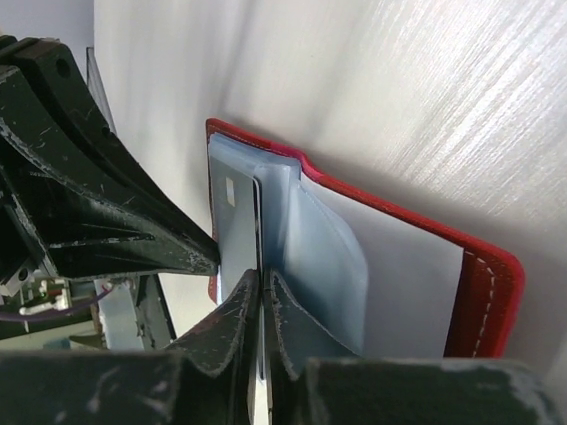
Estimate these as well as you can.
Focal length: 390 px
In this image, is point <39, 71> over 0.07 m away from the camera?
Yes
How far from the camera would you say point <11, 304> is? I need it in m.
3.149 m
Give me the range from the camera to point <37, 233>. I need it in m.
0.171 m
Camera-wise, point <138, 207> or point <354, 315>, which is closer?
Point <354, 315>
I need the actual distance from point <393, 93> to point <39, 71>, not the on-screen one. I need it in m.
0.133 m
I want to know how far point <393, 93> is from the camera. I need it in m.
0.104 m
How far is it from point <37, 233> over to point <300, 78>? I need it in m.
0.133 m
